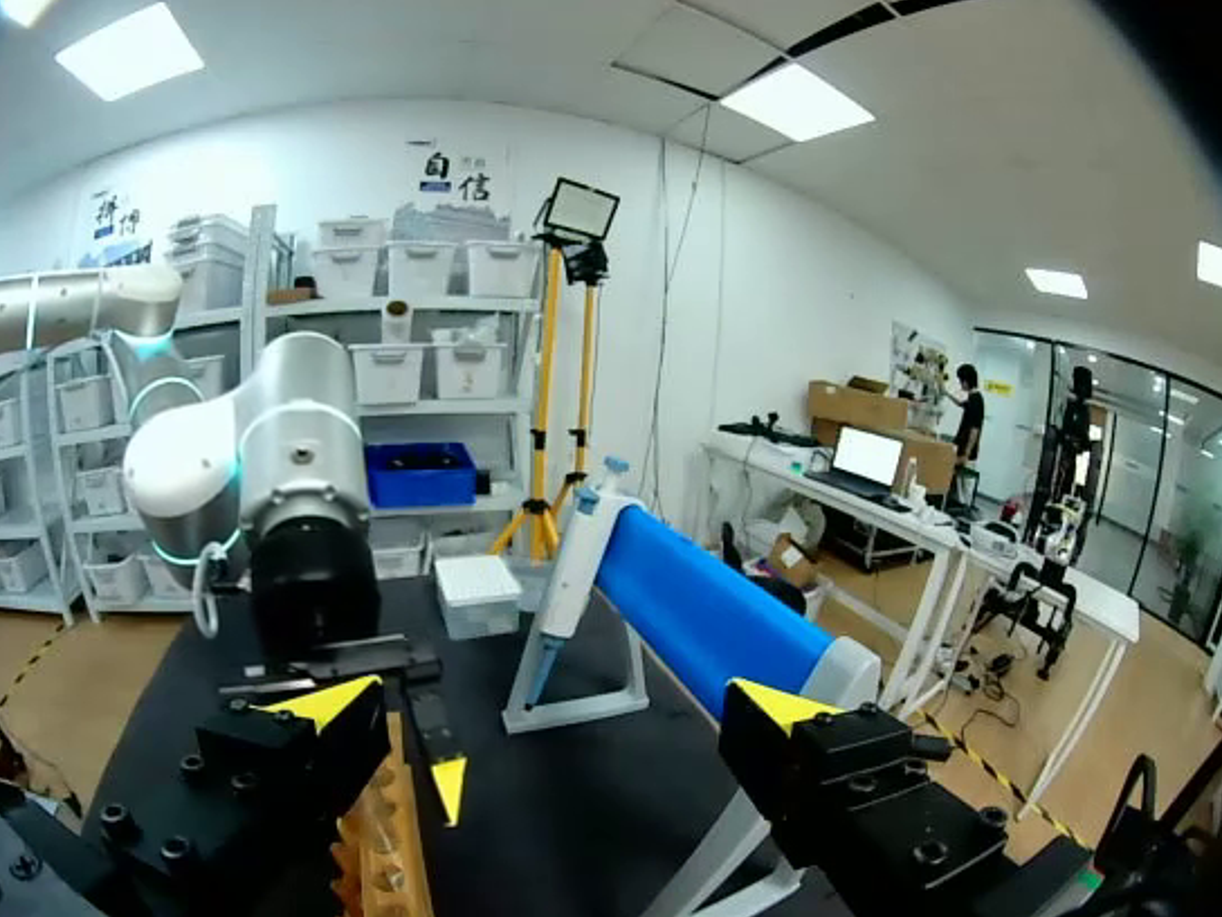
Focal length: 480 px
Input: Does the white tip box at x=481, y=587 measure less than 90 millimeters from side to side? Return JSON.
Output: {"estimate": false}
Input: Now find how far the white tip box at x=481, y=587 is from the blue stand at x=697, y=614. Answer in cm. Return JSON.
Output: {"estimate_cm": 43.6}
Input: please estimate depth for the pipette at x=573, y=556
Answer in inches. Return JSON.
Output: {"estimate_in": 13.8}
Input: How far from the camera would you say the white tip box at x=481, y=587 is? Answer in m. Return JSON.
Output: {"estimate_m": 0.645}
